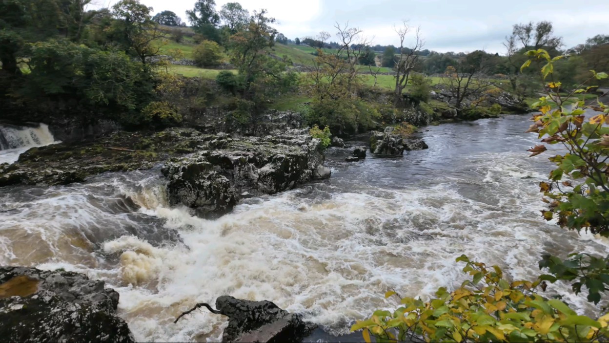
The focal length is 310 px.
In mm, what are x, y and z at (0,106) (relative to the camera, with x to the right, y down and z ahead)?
(-18582, -3979, 18953)

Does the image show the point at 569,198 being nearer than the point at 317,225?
Yes

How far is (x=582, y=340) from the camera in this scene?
2035 millimetres

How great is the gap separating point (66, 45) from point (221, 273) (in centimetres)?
1947

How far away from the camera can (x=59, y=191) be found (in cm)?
1166

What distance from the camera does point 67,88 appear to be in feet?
68.6

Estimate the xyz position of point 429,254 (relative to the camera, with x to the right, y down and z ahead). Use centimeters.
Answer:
(402, 266, 997)

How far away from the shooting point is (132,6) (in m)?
22.0

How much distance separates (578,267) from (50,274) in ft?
30.5

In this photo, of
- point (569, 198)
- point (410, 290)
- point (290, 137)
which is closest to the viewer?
point (569, 198)

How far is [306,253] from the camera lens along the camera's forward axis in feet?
32.4

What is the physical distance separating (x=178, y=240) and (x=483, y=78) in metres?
59.5

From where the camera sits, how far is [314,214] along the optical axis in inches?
498

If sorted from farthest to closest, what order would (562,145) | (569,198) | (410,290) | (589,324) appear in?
(562,145)
(410,290)
(569,198)
(589,324)

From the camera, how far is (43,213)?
981 centimetres

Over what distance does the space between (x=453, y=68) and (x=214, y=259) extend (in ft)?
160

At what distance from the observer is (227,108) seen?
27.1 m

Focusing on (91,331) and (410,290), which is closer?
(91,331)

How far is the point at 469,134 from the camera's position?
30734mm

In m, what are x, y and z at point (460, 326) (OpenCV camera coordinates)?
(1.13, 1.12, 2.24)

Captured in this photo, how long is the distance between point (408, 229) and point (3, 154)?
69.7ft

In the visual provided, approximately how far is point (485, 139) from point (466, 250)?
21917 mm
